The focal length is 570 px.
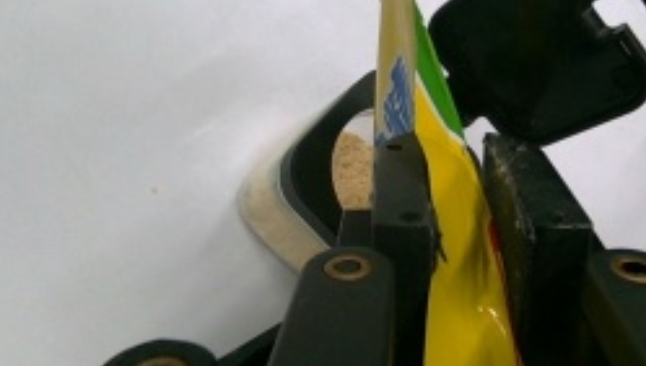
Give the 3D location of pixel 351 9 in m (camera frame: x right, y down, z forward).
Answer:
(0.017, -0.101, 0.327)

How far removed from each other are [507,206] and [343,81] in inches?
9.31

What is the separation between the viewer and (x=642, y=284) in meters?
0.066

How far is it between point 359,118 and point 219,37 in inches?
4.10

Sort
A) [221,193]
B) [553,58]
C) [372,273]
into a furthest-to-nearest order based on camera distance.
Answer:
1. [221,193]
2. [553,58]
3. [372,273]

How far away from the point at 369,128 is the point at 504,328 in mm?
152

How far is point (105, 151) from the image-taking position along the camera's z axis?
266 millimetres

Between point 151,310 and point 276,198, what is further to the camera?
point 151,310

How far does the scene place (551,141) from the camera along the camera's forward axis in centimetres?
22.4

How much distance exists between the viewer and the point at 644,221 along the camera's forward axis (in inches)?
15.48

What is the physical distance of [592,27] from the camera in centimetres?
18.3

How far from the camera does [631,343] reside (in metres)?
0.058

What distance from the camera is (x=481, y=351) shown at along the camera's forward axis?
0.085 meters

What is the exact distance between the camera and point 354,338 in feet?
0.203

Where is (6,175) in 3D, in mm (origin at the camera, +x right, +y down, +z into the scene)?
(-129, -3, 251)

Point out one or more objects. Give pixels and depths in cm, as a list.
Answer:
- yellow snack bag [460,359]: 8.4 cm

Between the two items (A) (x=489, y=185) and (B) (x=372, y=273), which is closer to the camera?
(B) (x=372, y=273)

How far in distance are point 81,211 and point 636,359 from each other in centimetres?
24.4
